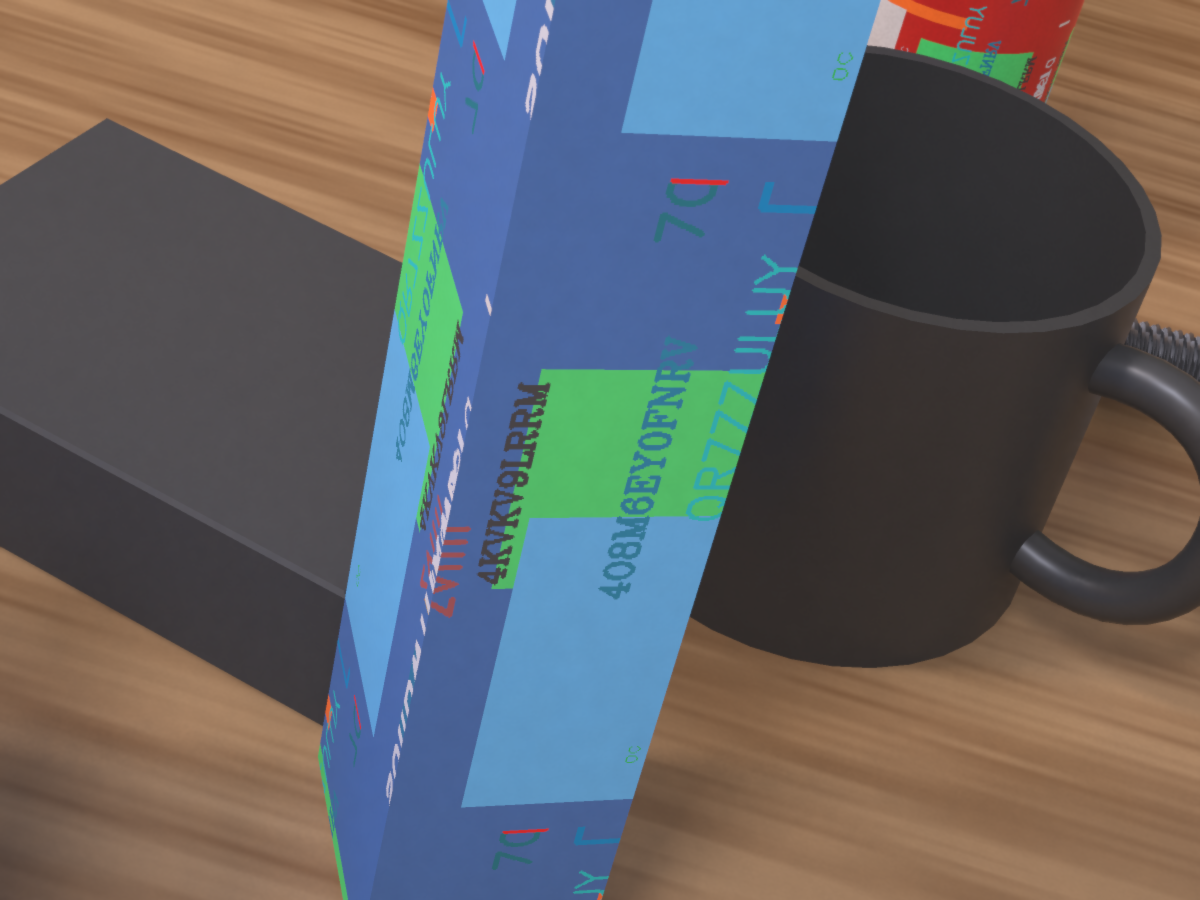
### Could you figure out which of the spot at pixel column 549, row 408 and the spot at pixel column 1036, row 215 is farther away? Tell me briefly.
The spot at pixel column 1036, row 215 is further.

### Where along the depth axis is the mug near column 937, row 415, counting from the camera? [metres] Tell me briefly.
It's about 0.386 m away.

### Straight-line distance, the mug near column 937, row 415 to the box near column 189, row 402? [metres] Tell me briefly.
Straight line: 0.131 m.

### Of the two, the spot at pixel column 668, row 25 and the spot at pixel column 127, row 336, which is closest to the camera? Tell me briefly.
The spot at pixel column 668, row 25 is closer to the camera.

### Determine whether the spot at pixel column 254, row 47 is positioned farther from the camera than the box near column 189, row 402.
yep

